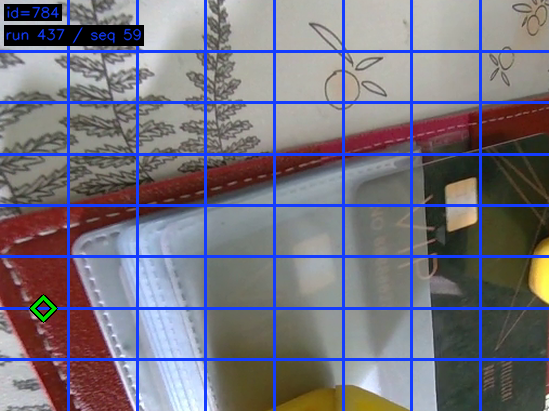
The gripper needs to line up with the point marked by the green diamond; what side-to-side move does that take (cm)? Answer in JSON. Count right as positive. {"right_cm": -4.8}
